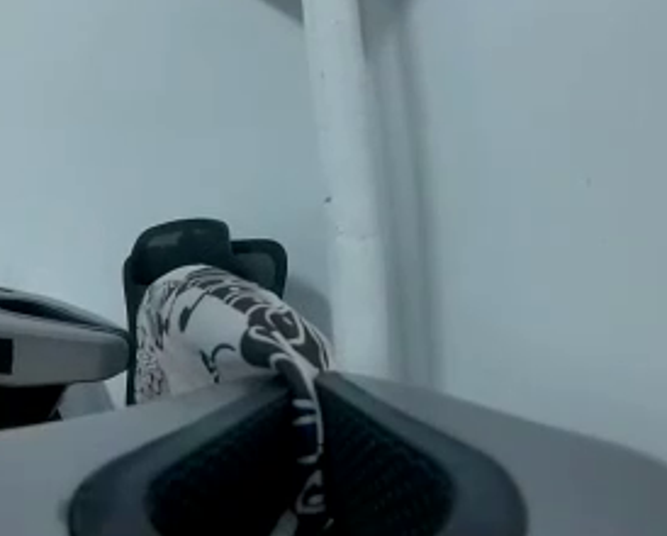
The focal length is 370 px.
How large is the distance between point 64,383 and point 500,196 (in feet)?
1.98

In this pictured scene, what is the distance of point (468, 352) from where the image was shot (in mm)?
756

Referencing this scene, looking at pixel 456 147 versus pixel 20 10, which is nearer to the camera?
pixel 456 147

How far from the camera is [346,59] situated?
615mm

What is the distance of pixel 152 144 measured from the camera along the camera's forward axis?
1.08 metres

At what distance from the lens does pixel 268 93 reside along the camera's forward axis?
112.7 centimetres

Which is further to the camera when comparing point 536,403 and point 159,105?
point 159,105

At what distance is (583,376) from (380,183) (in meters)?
0.46

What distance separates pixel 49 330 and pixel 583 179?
517 mm

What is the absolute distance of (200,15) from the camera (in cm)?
103.8

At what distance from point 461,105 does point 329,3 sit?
0.33 meters

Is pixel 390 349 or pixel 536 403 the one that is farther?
pixel 390 349

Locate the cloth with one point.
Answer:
(220, 315)

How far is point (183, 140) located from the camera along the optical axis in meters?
1.10

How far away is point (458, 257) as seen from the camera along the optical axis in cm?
74.6

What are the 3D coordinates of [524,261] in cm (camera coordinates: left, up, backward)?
(-29.0, 0.2, -53.4)

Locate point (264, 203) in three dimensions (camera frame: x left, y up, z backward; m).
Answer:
(0.229, 0.210, -1.181)

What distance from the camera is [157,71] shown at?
104.6 centimetres
